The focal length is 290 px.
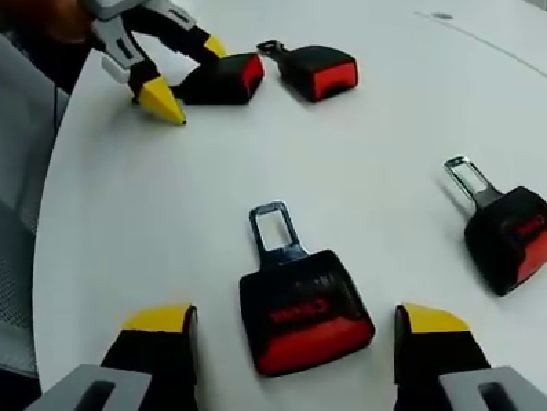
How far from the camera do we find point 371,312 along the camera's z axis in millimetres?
123

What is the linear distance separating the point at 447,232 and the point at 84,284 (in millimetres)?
219

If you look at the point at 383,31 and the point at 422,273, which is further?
the point at 383,31

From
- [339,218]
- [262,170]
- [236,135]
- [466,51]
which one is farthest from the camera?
[466,51]

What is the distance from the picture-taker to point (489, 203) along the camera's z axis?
0.12 m

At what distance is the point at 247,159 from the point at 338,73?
107 mm

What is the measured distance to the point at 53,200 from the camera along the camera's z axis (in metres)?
0.21

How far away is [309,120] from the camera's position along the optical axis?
0.709 feet

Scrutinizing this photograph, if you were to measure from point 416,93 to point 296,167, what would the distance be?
136mm

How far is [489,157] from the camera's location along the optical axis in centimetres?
16.3

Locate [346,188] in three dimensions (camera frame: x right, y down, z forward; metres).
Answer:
(0.043, -0.010, 0.170)

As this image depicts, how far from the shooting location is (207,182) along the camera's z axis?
0.19 metres

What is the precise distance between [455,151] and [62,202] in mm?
318

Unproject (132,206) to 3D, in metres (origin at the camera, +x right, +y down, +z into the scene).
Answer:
(-0.100, 0.002, 0.191)

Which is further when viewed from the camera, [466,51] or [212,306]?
[466,51]

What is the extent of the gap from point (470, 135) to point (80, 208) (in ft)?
1.02

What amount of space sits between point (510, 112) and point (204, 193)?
267 mm

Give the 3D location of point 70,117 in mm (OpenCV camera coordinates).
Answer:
(-282, -113, 318)

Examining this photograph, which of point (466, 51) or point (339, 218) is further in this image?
point (466, 51)

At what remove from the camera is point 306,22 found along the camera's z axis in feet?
1.22

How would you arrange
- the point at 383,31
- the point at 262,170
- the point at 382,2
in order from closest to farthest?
the point at 262,170, the point at 383,31, the point at 382,2

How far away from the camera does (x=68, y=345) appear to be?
0.421ft

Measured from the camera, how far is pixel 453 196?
15.1cm
